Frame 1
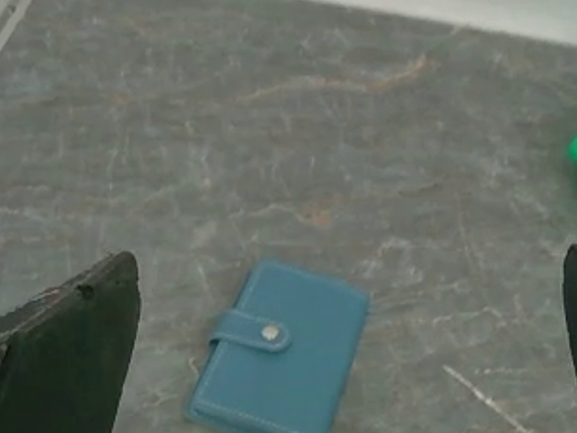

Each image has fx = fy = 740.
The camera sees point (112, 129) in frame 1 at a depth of 55.2 cm.
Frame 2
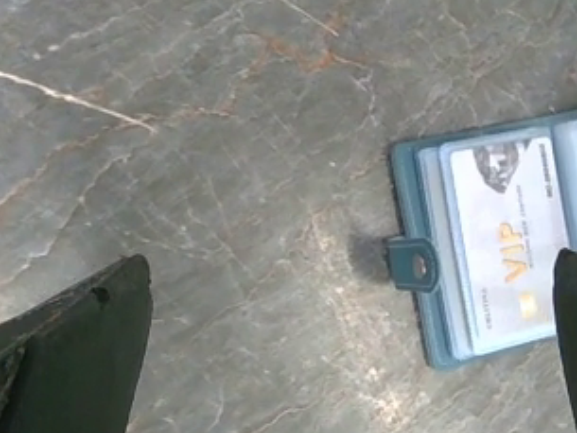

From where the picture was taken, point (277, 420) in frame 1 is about 39.7 cm away.
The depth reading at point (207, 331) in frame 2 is 31.1 cm.
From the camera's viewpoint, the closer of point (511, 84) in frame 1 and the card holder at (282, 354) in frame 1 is the card holder at (282, 354) in frame 1.
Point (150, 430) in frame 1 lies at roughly 40.8 cm from the camera.
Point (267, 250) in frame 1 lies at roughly 49.3 cm from the camera.
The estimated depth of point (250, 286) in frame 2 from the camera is 31.5 cm.
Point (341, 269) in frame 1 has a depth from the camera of 48.9 cm.
